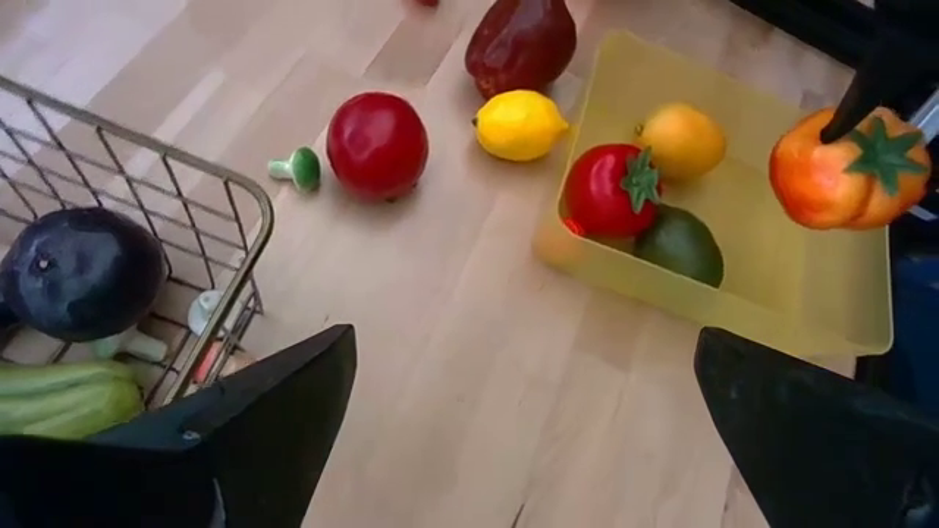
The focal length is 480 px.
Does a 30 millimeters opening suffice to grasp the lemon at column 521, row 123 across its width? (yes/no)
No
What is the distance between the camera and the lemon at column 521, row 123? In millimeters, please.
It's 345 millimeters away.
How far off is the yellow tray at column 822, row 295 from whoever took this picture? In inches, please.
Looks like 15.3 inches.
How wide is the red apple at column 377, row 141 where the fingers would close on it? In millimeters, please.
It measures about 66 millimeters.
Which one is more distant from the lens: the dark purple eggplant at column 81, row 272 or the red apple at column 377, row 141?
The red apple is deeper.
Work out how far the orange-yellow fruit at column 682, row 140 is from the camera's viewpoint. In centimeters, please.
Approximately 36.6 centimeters.
